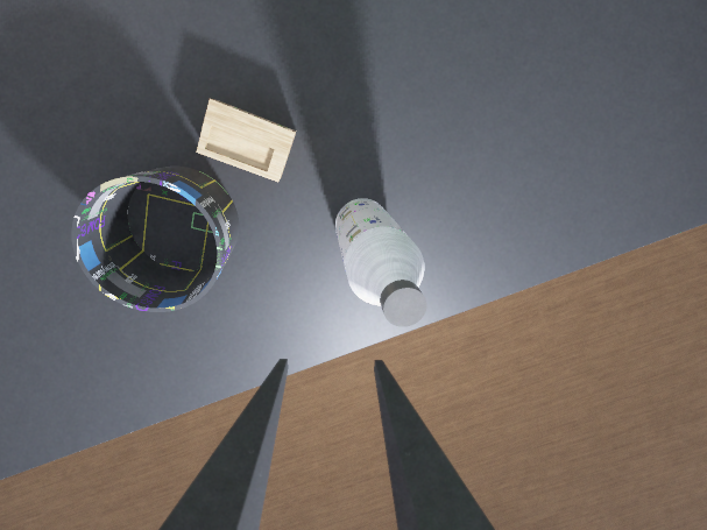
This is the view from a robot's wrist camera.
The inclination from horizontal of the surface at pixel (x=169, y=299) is 90 deg.
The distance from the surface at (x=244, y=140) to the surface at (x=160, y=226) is 15.3 cm.
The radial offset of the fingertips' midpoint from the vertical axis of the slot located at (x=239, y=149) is 9.4 cm.
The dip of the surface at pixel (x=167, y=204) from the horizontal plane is 0 deg.
